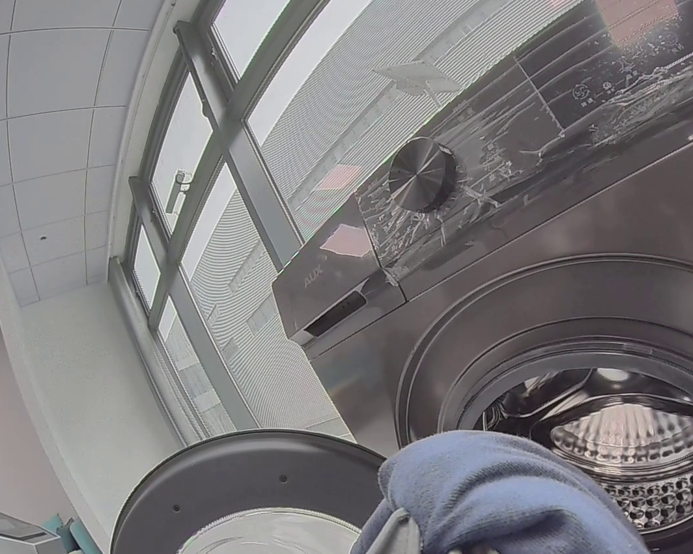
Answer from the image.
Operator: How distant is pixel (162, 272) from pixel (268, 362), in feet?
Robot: Around 4.5 ft.
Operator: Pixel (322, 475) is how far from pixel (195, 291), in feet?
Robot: Around 8.6 ft.
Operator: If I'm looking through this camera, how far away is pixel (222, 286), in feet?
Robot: Around 7.5 ft.
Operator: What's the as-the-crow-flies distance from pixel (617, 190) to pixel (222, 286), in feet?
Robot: Around 7.7 ft.
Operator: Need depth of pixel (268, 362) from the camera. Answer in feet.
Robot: Around 6.9 ft.
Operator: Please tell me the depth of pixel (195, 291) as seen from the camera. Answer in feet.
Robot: Around 8.8 ft.
